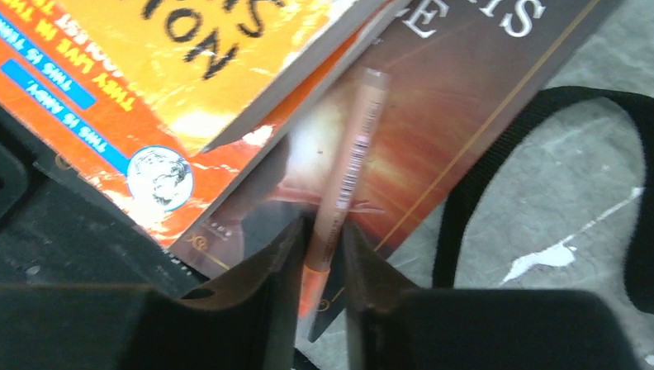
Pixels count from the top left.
Q1. 40 mm: is the surface at column 254, row 112 farther than that from the camera? Write 1 for yes and 0 for no.
A1. 1

Q2. What depth does the camera see the surface at column 486, row 115 at? Use a full sentence.
A2. Seen from the camera, the surface at column 486, row 115 lies at a depth of 133 mm.

Q3. How far is the surface at column 545, row 54 from me, looking through this camera? Use a full sentence.
A3. In this image, the depth of the surface at column 545, row 54 is roughly 125 mm.

Q4. What distance separates the surface at column 371, row 211 from the camera? Use a full sentence.
A4. The camera is separated from the surface at column 371, row 211 by 148 mm.

Q5. Is the separation between the surface at column 506, row 102 and the camera under 200 mm? Write 1 for yes and 0 for no.
A5. 1

Q6. Between the surface at column 545, row 54 and the surface at column 486, row 115, how far is it? Use a full sentence.
A6. As the crow flies, the surface at column 486, row 115 to the surface at column 545, row 54 is 28 mm.

Q7. Tell me how far into the scene the surface at column 96, row 136 sits, measured from the camera. Use a full sentence.
A7. The distance from the camera to the surface at column 96, row 136 is 121 mm.

Q8. How far away does the surface at column 441, row 40 sit from the point where this was shot? Use a full sentence.
A8. The z-distance from the camera to the surface at column 441, row 40 is 128 mm.

